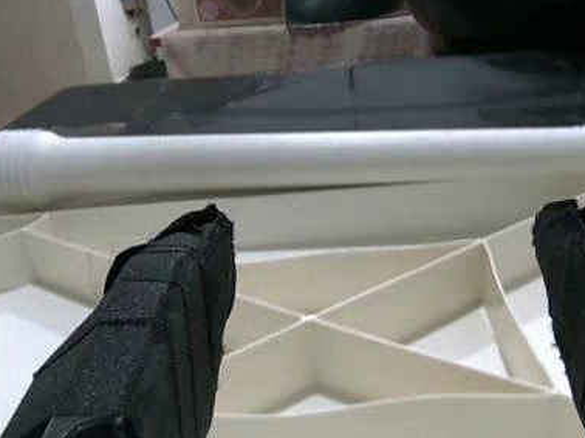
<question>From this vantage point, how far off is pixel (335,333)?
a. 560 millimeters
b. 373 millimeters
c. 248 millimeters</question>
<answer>c. 248 millimeters</answer>
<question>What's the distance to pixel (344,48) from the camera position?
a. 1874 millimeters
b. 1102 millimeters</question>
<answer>b. 1102 millimeters</answer>
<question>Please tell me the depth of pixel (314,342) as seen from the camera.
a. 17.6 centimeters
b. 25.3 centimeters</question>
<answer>b. 25.3 centimeters</answer>
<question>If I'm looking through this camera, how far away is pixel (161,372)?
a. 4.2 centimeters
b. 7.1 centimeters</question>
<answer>b. 7.1 centimeters</answer>
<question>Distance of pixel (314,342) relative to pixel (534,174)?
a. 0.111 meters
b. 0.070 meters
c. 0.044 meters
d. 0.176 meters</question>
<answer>d. 0.176 meters</answer>
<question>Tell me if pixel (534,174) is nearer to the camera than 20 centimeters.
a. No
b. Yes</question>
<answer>a. No</answer>
